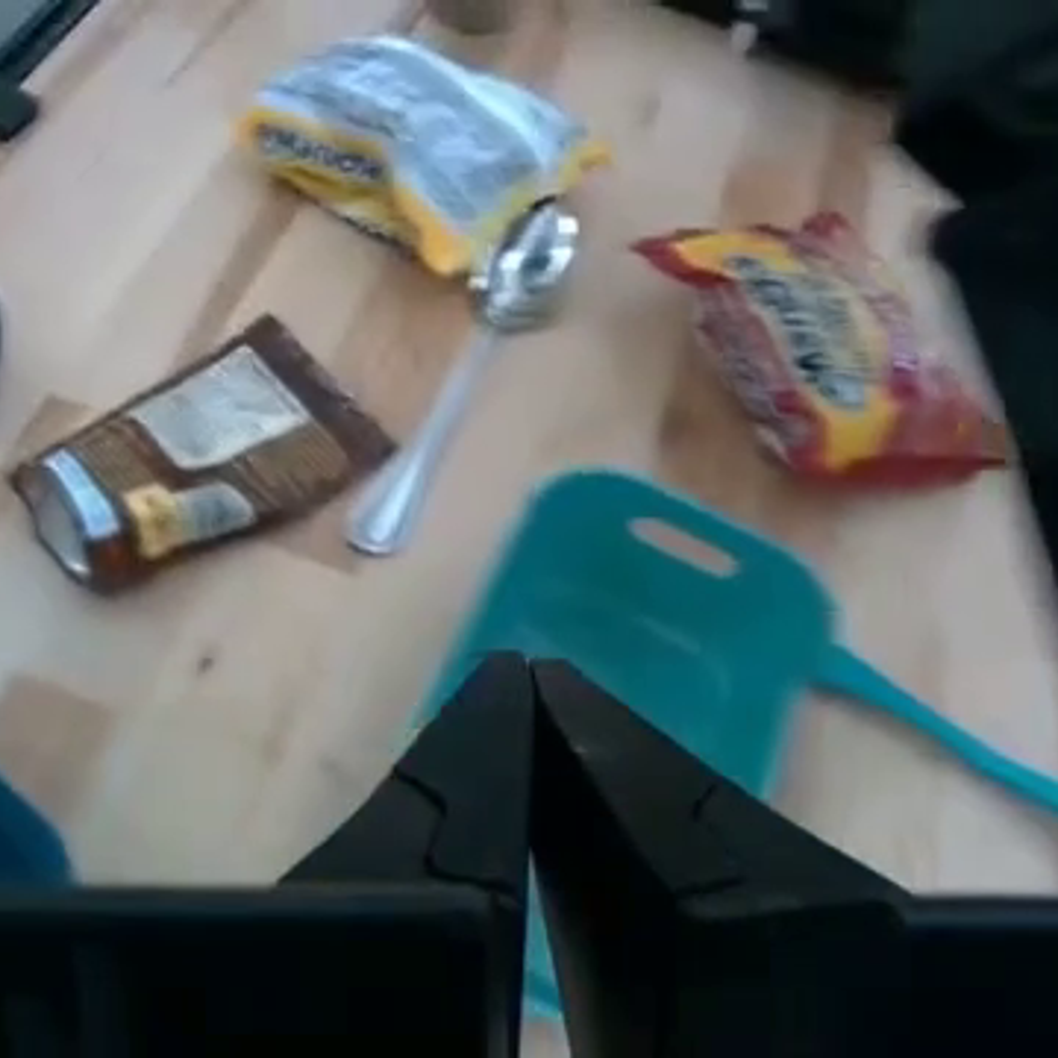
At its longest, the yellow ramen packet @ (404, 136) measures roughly 115 mm.
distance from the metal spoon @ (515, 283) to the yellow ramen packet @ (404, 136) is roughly 74 mm
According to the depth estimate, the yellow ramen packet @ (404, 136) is 386 mm from the camera.
